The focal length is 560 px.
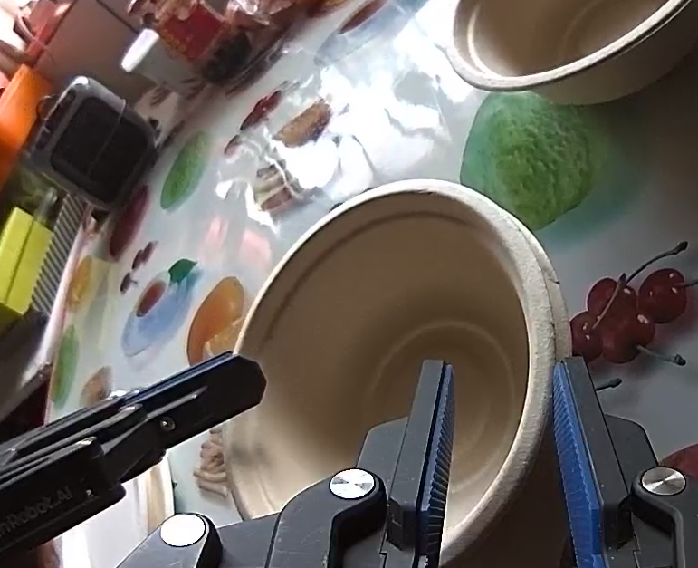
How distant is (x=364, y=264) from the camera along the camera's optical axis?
216mm

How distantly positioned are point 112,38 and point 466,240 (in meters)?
0.859

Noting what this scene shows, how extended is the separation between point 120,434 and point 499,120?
211mm

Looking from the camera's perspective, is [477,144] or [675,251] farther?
[477,144]

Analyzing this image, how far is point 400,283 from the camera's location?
8.43 inches

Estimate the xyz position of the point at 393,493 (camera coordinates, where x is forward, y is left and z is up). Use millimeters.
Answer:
(84, -6, -33)

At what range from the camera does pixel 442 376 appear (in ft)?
0.389

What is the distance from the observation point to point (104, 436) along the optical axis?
16.1cm

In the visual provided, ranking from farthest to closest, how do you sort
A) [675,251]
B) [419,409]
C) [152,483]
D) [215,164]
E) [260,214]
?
1. [215,164]
2. [260,214]
3. [152,483]
4. [675,251]
5. [419,409]

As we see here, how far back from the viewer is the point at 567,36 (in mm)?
231

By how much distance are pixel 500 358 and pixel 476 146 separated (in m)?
0.114

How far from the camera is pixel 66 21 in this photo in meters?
0.782

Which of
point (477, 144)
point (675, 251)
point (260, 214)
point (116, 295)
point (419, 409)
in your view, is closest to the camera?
point (419, 409)

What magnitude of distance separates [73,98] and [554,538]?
2.004 feet

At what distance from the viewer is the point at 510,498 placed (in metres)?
0.121

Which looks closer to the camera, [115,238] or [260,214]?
[260,214]

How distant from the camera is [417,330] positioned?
8.60 inches

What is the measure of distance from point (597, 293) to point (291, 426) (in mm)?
124

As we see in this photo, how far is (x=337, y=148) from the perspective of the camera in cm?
34.2

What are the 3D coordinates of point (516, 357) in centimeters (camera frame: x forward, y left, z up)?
(18.2, -5.6, -2.5)

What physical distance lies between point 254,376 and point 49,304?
0.677 meters

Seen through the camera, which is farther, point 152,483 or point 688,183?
point 152,483

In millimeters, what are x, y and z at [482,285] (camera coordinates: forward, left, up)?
(190, -46, -1)
